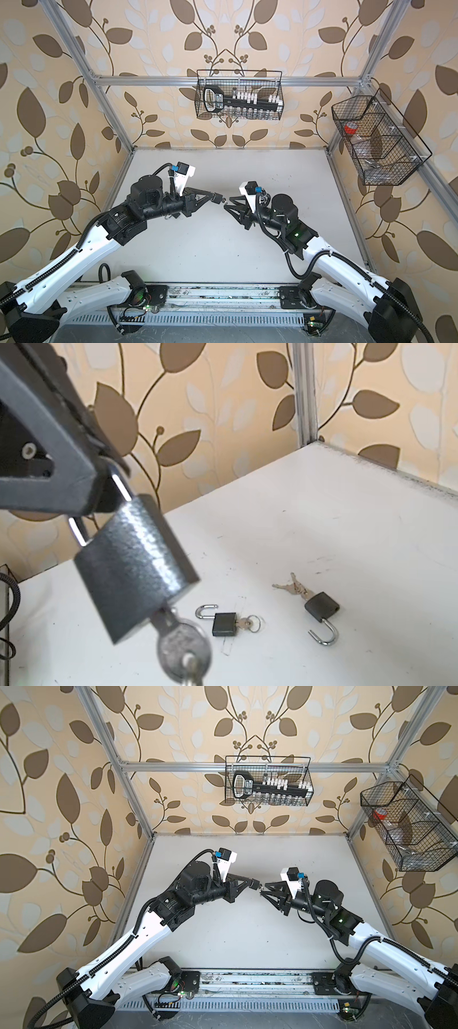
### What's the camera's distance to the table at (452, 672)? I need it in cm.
approximately 38.0 cm

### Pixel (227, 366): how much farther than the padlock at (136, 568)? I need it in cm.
approximately 65.8 cm

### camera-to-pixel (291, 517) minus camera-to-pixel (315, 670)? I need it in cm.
approximately 23.5 cm

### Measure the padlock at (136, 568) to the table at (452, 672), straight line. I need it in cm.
approximately 40.0 cm

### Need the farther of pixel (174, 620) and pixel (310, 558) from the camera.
pixel (310, 558)

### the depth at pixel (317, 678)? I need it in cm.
approximately 39.6 cm

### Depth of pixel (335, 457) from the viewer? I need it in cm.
approximately 78.8 cm

